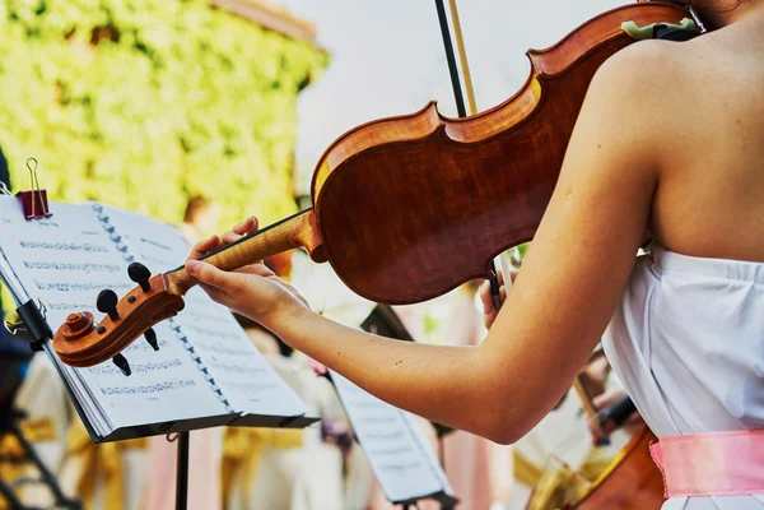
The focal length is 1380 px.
- the music book at 394,432 depth value: 1.94 meters
- 3D dist the violin neck at 257,249 to the music book at 394,432: 0.76 meters
- direct distance point 108,219–the stand clip at 35,196: 0.10 meters
- point 27,216 / point 583,320 distance: 0.64 meters
